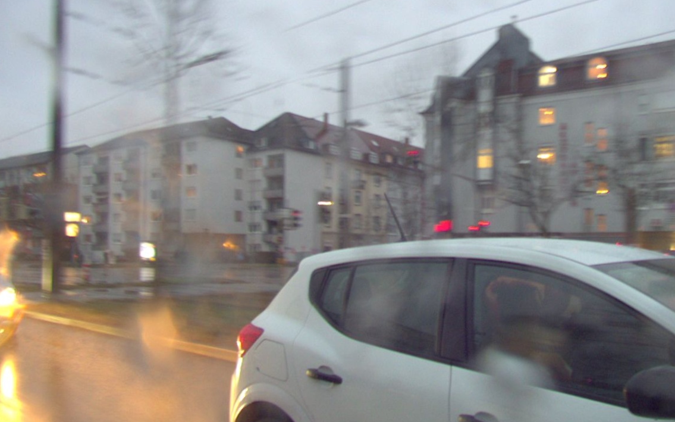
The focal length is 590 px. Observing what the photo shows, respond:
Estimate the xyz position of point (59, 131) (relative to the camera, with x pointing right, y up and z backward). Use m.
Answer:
(-6.69, 1.87, -15.58)

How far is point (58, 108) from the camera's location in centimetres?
1570

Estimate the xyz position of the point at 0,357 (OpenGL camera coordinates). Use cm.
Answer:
(-467, -200, -890)

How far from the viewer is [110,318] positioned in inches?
479

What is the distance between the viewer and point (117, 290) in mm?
23233

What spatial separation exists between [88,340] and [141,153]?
73.6m

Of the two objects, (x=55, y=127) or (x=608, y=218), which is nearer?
(x=55, y=127)

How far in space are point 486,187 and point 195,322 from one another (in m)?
38.8

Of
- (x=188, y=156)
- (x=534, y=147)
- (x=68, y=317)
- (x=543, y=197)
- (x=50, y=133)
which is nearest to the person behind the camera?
(x=68, y=317)

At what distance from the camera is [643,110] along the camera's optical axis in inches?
1612

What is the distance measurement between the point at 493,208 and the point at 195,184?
1557 inches

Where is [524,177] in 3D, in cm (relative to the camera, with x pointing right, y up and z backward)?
(1347, 235, -4138)

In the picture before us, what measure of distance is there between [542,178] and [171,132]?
32.2m

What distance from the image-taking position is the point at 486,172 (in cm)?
4693

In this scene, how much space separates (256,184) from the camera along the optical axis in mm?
77304

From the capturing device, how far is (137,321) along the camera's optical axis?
11172mm

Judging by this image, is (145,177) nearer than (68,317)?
No

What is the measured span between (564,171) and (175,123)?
126 ft

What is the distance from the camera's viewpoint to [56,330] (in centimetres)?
1185

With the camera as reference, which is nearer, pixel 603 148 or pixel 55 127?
pixel 55 127

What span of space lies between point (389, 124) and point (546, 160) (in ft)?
95.6

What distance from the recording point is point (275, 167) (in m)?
76.9

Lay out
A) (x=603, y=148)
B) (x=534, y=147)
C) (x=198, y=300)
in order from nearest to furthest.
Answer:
(x=198, y=300) → (x=603, y=148) → (x=534, y=147)
